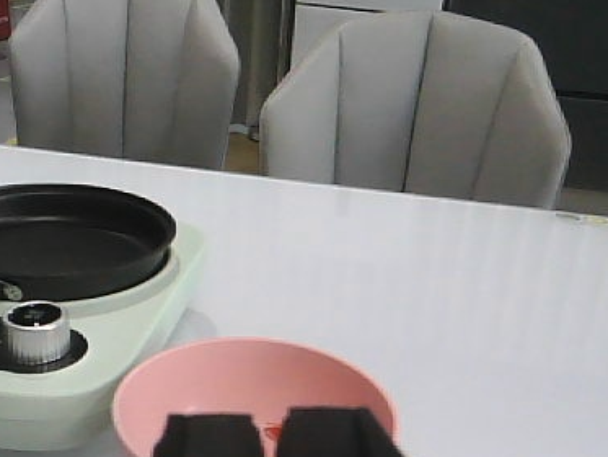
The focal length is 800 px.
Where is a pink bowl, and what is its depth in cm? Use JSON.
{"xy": [261, 377], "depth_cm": 42.7}
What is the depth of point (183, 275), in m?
0.50
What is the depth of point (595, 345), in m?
0.58
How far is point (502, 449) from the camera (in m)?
0.45
